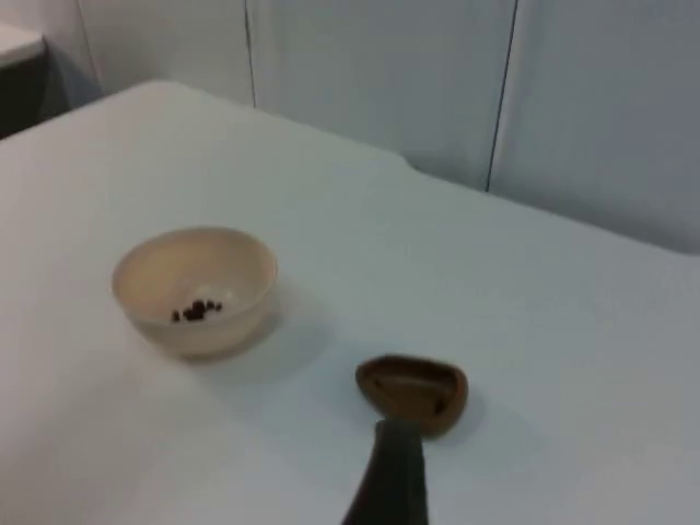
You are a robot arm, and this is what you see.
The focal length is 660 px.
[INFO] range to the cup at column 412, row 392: 56 centimetres.
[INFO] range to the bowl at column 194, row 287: 67 centimetres.
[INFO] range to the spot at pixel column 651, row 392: 58 centimetres.
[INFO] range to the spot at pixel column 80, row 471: 51 centimetres.
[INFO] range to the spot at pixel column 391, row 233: 77 centimetres.
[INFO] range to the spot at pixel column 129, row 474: 51 centimetres.
